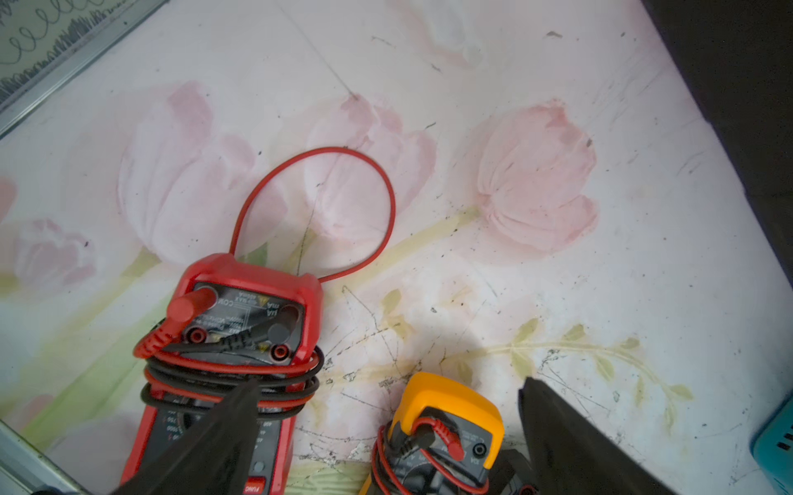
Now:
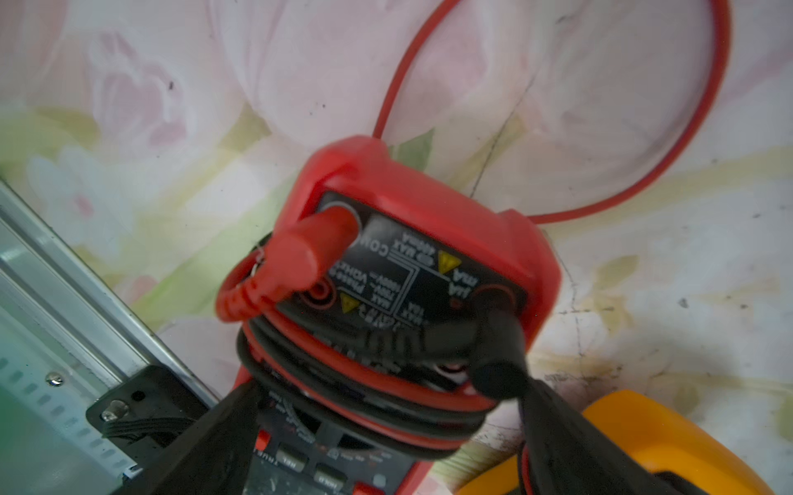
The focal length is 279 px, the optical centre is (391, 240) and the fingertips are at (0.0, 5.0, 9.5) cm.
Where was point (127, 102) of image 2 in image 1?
[48, 258]
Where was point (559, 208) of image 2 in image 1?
[341, 270]
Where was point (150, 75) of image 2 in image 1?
[70, 239]
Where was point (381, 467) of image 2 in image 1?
[257, 454]
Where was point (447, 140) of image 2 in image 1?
[275, 247]
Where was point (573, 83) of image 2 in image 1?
[333, 210]
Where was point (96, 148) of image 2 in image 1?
[15, 294]
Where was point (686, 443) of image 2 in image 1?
[434, 386]
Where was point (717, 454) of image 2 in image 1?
[454, 388]
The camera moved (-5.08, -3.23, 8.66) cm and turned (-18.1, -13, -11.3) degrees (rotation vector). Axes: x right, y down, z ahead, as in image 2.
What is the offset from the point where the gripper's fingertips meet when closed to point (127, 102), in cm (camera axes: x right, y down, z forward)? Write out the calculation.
In image 1: (48, 258)
Lens distortion: small
Without the rotation = (48, 258) rotated by (18.1, 13, 11.3) degrees = (170, 121)
Disparity in x = 170 − 127 = 43 px
Pixels from centre = 170 − 391 = -221 px
Depth = (focal length × move right − pixels from centre × move ahead) / disparity = (279 × (-5.08) − (-221) × 8.66) / 43 = (-1417.32 − (-1913.86)) / 43 = 496.54 / 43 = 11.5 cm
Right of the camera ≈ -10.9 cm
Down from the camera ≈ -5.3 cm
From the fingertips = (right, down, depth) − fingertips = (-10.9, -5.3, 11.5) − (0.0, 5.0, 9.5) = (-10.9, -10.3, 2.0) cm
Between the fingers? no
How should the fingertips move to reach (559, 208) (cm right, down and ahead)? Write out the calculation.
In image 1: (341, 270)
Lens distortion: small
Without the rotation = (341, 270) rotated by (18.1, 13, 11.3) degrees = (409, 177)
Disparity in x = 409 − 559 = -150 px
Pixels from centre = 409 − 391 = 18 px
Depth = (focal length × move right − pixels from centre × move ahead) / disparity = (279 × (-5.08) − 18 × 8.66) / (-150) = (-1417.32 − 155.88) / (-150) = -1573.2 / (-150) = 10.5 cm
Right of the camera = (x − centre x) × depth / focal length = (559 − 391) × 10.5 / 279 = 6.3 cm
Down from the camera = (y − centre y) × depth / focal length = (208 − 240) × 10.5 / 279 = -1.2 cm
From the fingertips = (right, down, depth) − fingertips = (6.3, -1.2, 10.5) − (0.0, 5.0, 9.5) = (6.3, -6.2, 1.0) cm
Between the fingers? no
